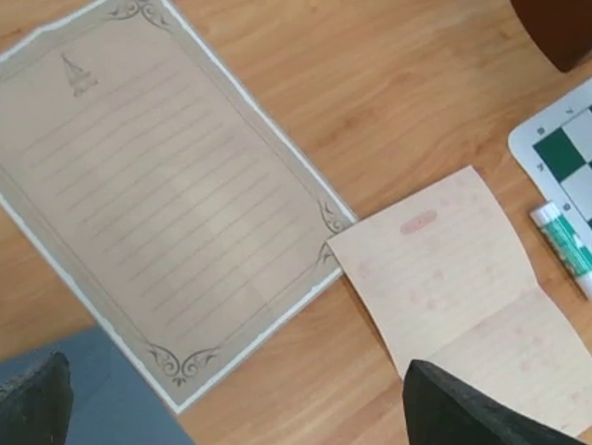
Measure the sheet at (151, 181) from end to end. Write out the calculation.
True size ≈ 25.5 cm
Edges: (30, 37), (276, 328)
Size in pixels = sqrt((276 - 30)^2 + (328 - 37)^2) = 381 px
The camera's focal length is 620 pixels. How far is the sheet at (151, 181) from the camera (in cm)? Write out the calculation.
Distance from the camera = focal length * true size / size in pixels = 620 * 25.5 / 381 = 41.5 cm
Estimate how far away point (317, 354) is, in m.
0.410
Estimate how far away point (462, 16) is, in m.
0.503
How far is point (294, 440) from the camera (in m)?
0.394
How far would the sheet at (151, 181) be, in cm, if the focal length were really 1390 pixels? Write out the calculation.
Distance from the camera = focal length * true size / size in pixels = 1390 * 25.5 / 381 = 93.0 cm
